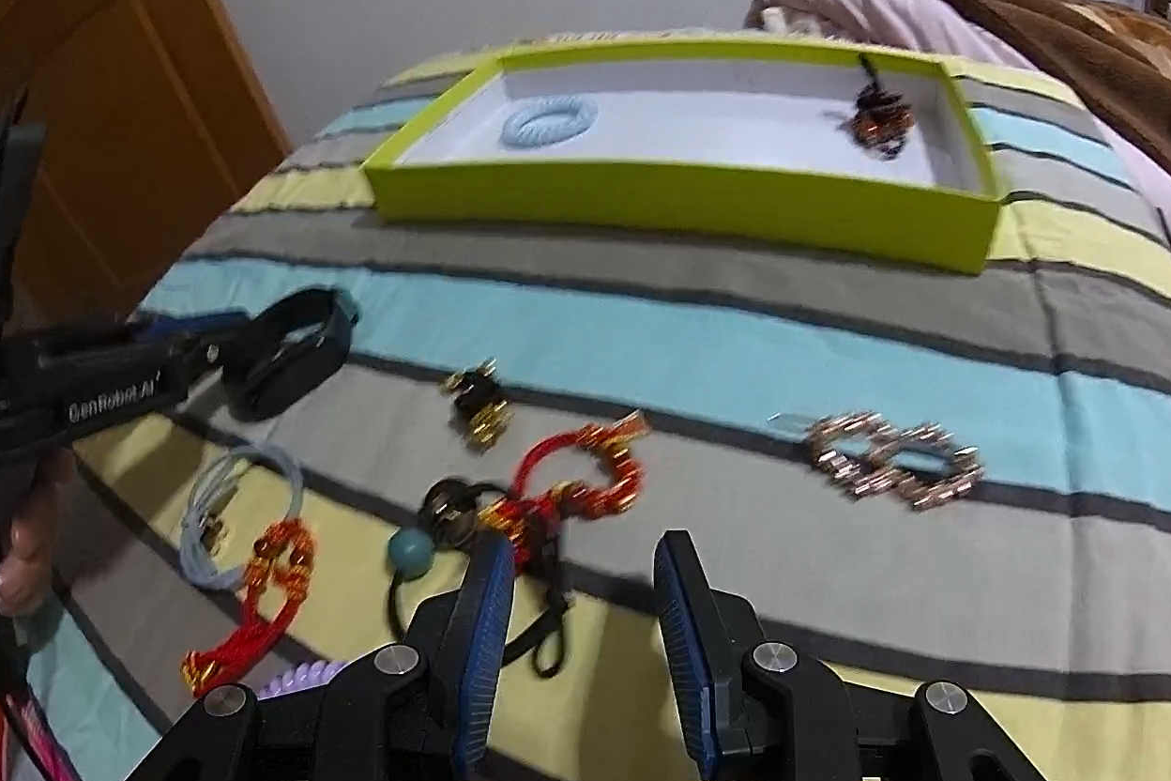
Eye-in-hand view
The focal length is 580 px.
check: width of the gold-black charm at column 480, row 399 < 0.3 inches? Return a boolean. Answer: False
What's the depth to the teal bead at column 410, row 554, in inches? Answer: 6 inches.
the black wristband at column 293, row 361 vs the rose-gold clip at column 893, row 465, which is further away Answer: The black wristband.
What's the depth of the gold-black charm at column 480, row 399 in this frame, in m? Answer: 0.17 meters.
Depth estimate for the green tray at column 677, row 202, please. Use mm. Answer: 205 millimeters.
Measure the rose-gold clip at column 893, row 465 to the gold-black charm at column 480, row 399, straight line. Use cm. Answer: 12 centimeters.
